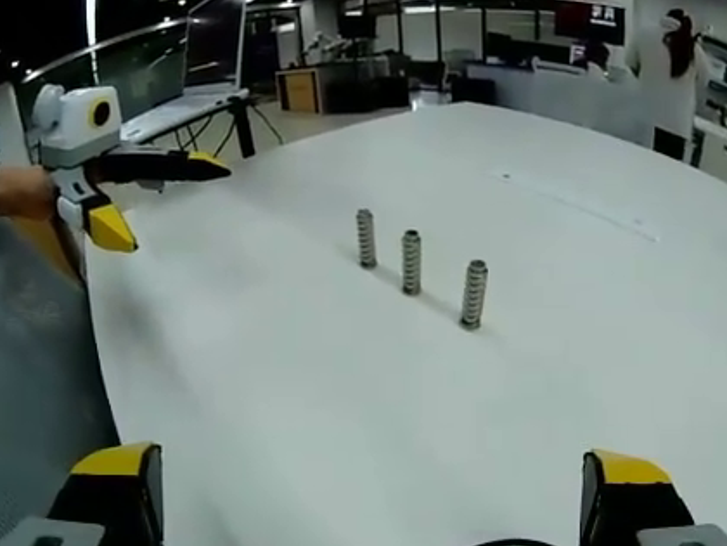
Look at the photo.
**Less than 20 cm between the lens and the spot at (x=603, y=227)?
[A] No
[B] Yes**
[A] No

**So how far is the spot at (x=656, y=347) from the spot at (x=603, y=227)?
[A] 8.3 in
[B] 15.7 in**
[A] 8.3 in

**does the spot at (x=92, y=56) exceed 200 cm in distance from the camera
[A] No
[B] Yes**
[B] Yes

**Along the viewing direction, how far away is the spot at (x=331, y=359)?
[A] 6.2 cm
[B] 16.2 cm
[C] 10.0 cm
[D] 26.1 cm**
[D] 26.1 cm

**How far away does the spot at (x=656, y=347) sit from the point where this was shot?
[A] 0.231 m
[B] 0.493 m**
[A] 0.231 m

